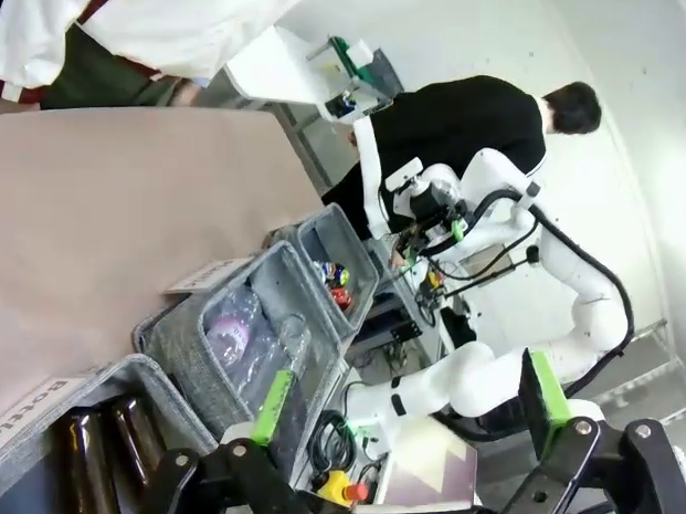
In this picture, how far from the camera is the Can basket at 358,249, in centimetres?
96.9cm
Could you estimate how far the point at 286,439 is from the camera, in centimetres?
11.8cm
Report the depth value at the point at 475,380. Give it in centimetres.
80.1cm
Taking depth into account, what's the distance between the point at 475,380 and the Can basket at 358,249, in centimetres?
41.2cm
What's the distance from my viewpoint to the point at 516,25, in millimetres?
2665mm
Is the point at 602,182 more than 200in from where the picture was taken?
no
